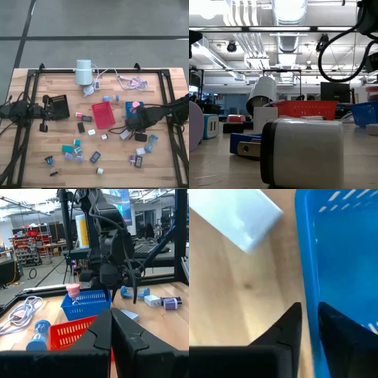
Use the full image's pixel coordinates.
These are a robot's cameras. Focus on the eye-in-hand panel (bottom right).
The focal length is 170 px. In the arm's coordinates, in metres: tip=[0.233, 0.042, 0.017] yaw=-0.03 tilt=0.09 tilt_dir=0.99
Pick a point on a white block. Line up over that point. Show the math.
White block: pixel (229, 210)
Spot straight below the gripper: (313, 310)
Gap right in the picture ≈ -0.050 m
Gap up in the picture ≈ 0.061 m
Picture right, in the arm's axes = (cos(yaw), sin(yaw)) = (cos(-0.03), sin(-0.03)) = (1.000, -0.030)
Picture up, in the arm's axes = (-sin(yaw), cos(yaw)) = (0.030, 1.000)
Move = gap right * picture right + gap up * picture up = -0.050 * (1.000, -0.030) + 0.061 * (0.030, 1.000) = (-0.048, 0.062) m
Goal = tip + move = (0.233, 0.042) + (-0.048, 0.062) = (0.185, 0.104) m
Distance to move = sqrt((-0.048)^2 + 0.062^2) = 0.078 m
Lined up before moving (within 0.02 m)? 0.078 >= 0.02, so no
